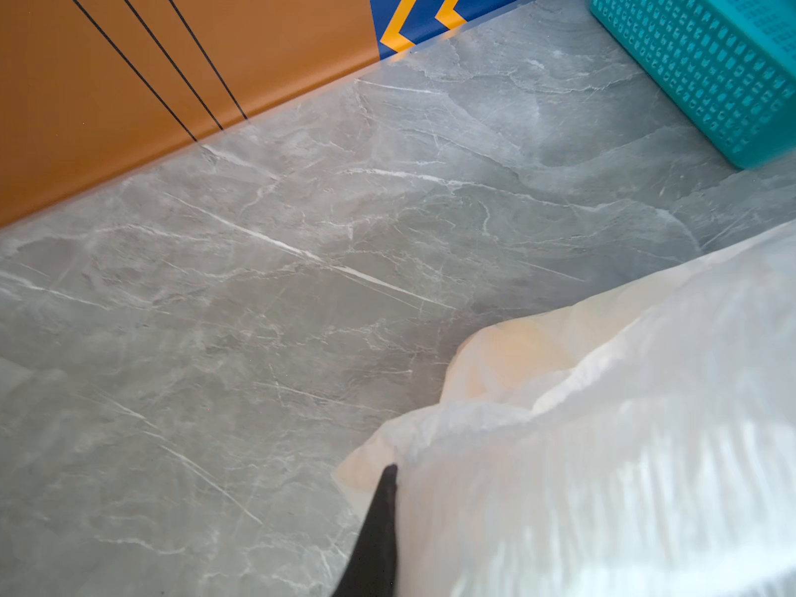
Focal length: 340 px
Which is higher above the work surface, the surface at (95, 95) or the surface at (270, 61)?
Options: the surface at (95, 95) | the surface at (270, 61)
the surface at (95, 95)
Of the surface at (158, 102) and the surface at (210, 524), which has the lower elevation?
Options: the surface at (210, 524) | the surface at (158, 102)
the surface at (210, 524)
